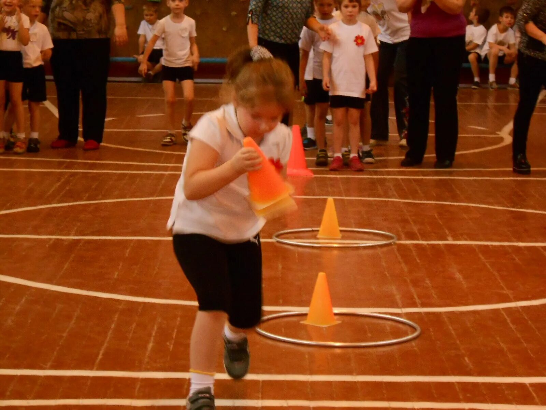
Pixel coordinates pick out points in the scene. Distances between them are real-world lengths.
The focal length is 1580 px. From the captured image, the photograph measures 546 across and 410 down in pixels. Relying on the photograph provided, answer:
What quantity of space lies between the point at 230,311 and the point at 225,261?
367 millimetres

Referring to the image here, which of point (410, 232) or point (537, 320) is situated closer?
point (537, 320)

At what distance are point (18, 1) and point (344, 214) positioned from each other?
18.4ft

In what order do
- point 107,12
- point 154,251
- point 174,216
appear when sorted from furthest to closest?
point 107,12
point 154,251
point 174,216

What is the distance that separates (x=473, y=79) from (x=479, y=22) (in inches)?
47.0

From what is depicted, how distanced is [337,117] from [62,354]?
27.6 ft

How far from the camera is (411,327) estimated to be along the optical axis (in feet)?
26.9

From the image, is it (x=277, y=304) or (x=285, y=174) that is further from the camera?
(x=277, y=304)

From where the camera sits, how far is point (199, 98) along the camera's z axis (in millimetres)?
27171

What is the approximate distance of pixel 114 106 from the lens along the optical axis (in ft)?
81.3

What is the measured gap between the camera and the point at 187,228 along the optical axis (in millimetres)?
6268

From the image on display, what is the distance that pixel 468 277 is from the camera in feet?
32.1

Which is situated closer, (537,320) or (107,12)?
(537,320)

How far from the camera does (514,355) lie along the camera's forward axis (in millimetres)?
7516

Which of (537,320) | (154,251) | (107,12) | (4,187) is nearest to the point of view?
(537,320)

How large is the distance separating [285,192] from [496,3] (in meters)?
29.5

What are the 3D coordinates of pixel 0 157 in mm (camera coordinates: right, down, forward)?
(-2876, -498, 16673)

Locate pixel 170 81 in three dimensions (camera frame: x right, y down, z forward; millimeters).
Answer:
(-1182, -1426, 18285)

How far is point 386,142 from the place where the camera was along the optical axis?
1923 centimetres

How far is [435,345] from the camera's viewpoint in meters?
7.74

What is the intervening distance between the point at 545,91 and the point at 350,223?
19.4 m

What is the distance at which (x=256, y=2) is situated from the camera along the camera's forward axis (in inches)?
614

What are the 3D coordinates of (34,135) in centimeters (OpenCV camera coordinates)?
(-262, -76, 1733)
